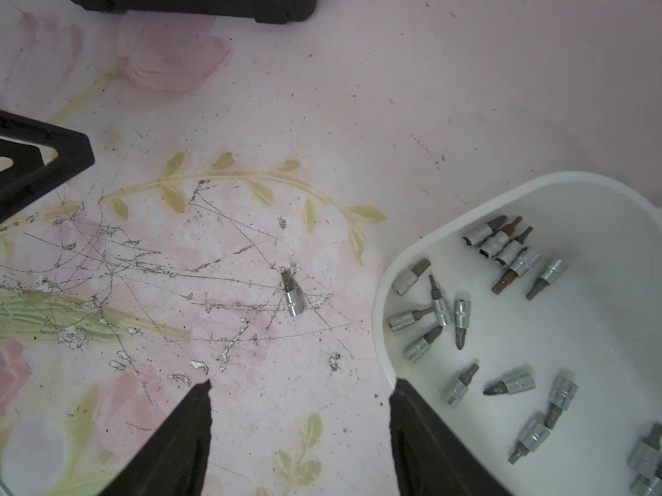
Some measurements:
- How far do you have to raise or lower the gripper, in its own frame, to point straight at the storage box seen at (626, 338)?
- 5.8 cm down
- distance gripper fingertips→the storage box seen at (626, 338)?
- 24.1 cm
